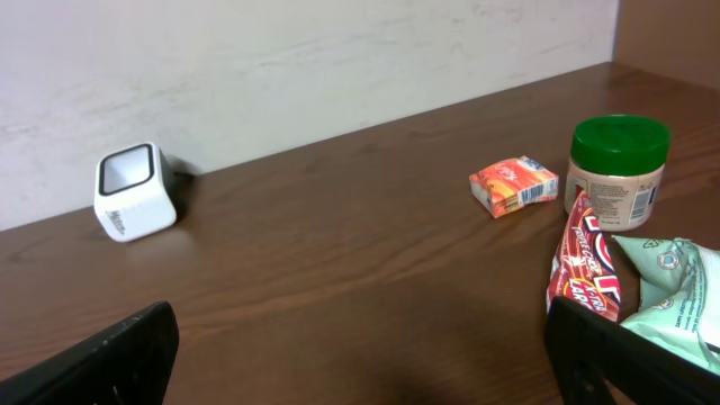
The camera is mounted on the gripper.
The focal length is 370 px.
the pale green packet at x=676, y=321 forward offset from the gripper tips along the approach axis: 9.1 cm
the pale green packet at x=676, y=321 left/right of gripper: right
